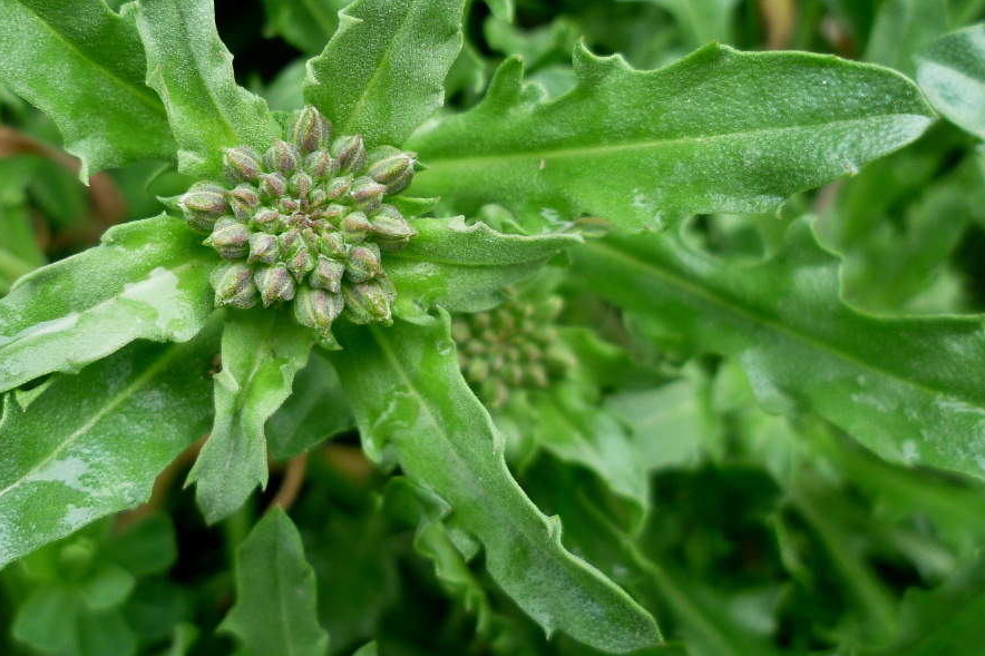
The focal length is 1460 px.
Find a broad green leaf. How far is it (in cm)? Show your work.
Position in the image: (669, 136)
Endpoints: (422, 158), (925, 109)
Apparent size = √((925 − 422)² + (158 − 109)²) = 505 px
Physical size ≈ 3.7 cm
Depth = focal length × physical size / apparent size = 1460 × 3.7 / 505 = 10.7 cm
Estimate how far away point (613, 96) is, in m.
0.109
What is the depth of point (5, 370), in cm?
9.7
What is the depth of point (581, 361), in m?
0.132
